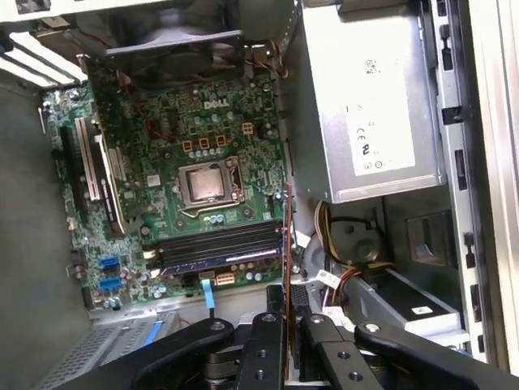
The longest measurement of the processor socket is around 2.6 inches.
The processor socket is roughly 1.9 inches across.
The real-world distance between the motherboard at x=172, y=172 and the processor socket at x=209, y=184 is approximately 1.7 inches.
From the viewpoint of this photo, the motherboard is 13.8 inches away.
